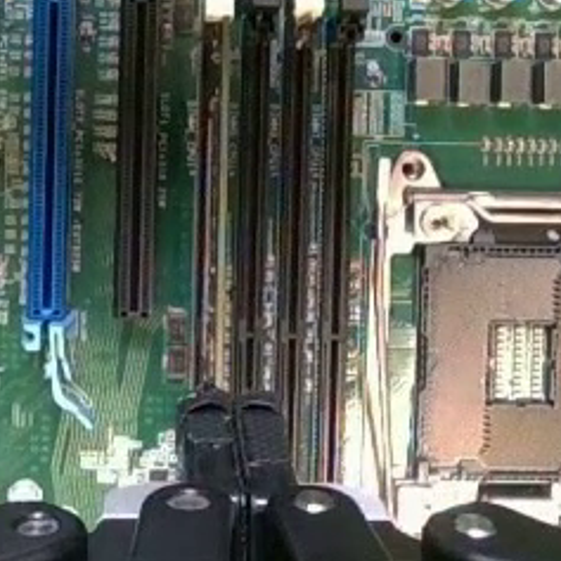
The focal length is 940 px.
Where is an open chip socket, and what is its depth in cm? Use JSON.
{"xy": [512, 346], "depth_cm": 22.8}
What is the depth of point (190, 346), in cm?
22.8
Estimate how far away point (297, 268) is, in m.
0.226
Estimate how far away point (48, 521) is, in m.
0.104
